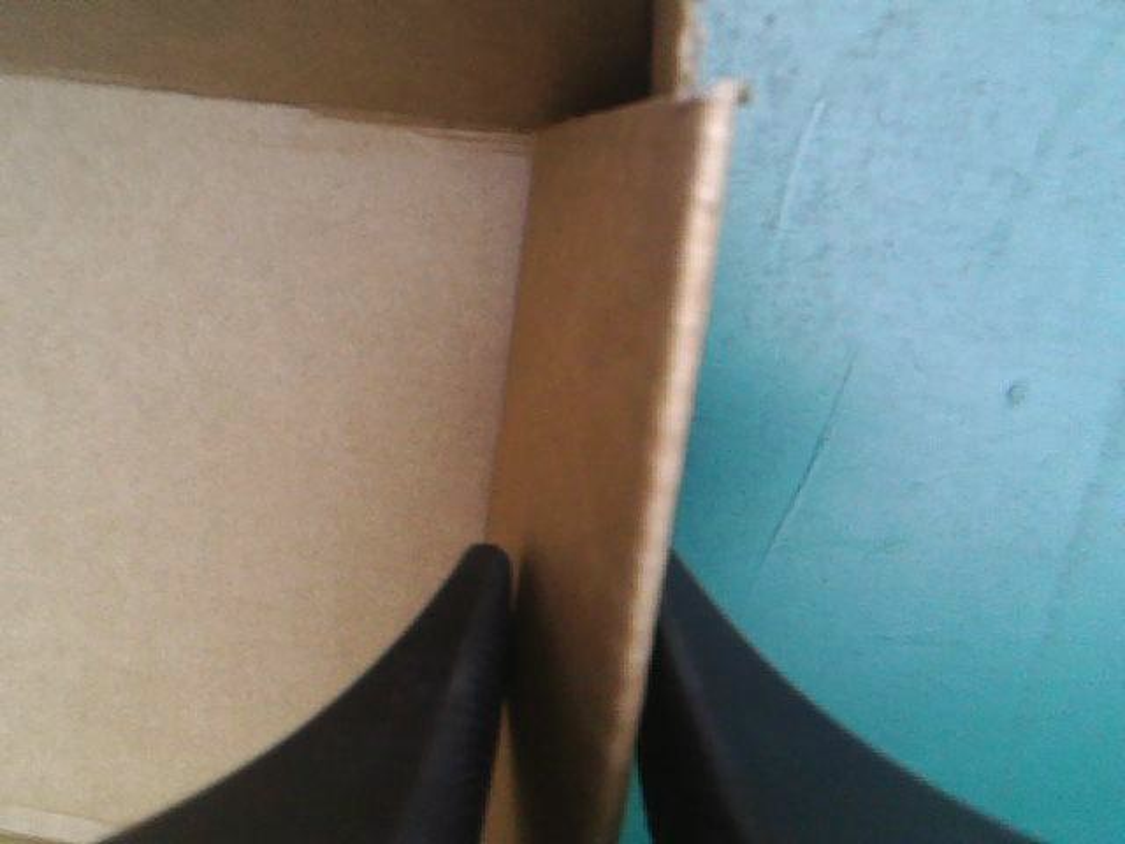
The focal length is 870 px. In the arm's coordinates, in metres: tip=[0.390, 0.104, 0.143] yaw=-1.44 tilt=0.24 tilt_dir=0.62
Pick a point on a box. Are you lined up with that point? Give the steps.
Box: at (357, 268)
Spot straight below the gripper: (569, 611)
Offset right in the image ≈ -0.048 m
Offset up in the image ≈ 0.046 m
Image right, in the arm's axes = (cos(yaw), sin(yaw)) = (cos(-1.44), sin(-1.44)) = (0.130, -0.991)
Image up, in the arm's axes = (-sin(yaw), cos(yaw)) = (0.991, 0.130)
Move = offset right × image right + offset up × image up = -0.048 × (0.130, -0.991) + 0.046 × (0.991, 0.130) = (0.039, 0.054) m
Goal = tip + move = (0.390, 0.104) + (0.039, 0.054) = (0.429, 0.158) m
Length of the move = √(0.039² + 0.054²) = 0.067 m
Lined up (within 0.02 m)? 0.067 ≥ 0.02, so no
